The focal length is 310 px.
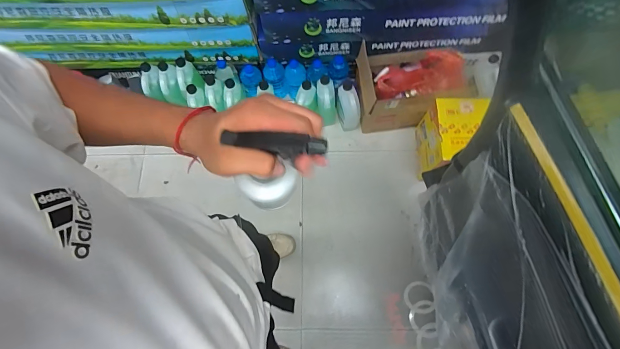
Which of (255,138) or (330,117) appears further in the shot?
(330,117)

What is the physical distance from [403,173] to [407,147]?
0.395ft

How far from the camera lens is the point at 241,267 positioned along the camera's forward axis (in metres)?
0.44

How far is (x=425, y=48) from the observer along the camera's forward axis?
1.38 metres

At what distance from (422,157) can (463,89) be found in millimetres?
312

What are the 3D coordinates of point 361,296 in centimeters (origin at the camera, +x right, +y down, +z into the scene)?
(22.4, 52.2, 135.4)

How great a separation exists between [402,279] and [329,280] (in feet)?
1.05

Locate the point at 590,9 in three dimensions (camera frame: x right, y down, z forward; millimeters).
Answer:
(1048, -617, 1177)

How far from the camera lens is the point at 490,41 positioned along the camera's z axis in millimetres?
1338

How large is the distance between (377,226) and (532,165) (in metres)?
1.02

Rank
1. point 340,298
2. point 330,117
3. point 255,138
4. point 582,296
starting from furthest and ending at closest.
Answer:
1. point 330,117
2. point 340,298
3. point 582,296
4. point 255,138

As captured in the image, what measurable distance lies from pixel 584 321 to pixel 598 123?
119.8cm

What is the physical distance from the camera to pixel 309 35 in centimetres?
129.2

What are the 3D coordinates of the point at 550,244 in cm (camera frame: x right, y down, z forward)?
(37.5, 10.9, 49.1)

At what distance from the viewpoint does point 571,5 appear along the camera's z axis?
3.832ft

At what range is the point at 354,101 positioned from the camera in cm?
138.0

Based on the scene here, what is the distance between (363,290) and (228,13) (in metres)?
1.25

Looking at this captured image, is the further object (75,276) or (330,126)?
(330,126)

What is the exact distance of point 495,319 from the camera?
0.66 m

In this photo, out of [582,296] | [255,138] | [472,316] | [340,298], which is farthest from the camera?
[340,298]

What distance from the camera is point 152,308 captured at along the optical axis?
243 millimetres

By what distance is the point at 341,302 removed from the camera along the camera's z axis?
4.448ft

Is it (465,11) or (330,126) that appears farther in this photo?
(330,126)
